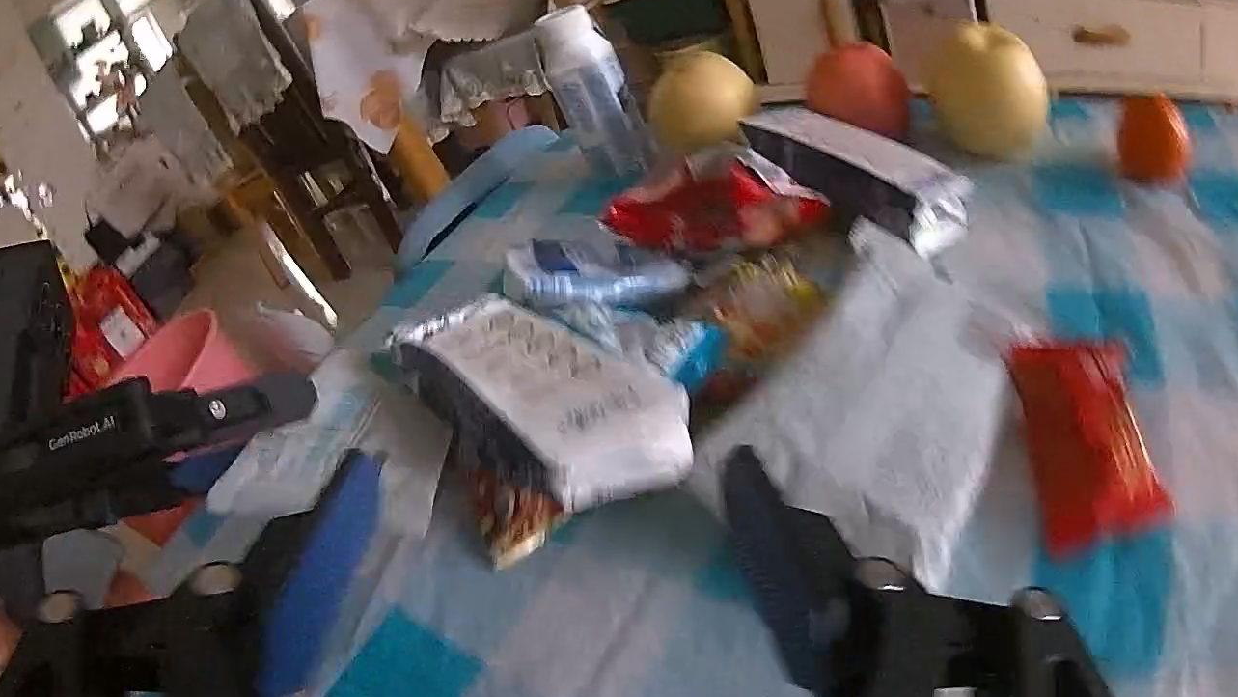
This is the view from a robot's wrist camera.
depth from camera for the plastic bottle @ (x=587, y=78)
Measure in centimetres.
40.2
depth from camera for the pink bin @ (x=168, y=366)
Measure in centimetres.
47.0
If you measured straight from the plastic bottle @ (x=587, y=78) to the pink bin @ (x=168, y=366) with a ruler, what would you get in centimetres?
44.9
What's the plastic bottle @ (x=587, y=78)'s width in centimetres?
5.2
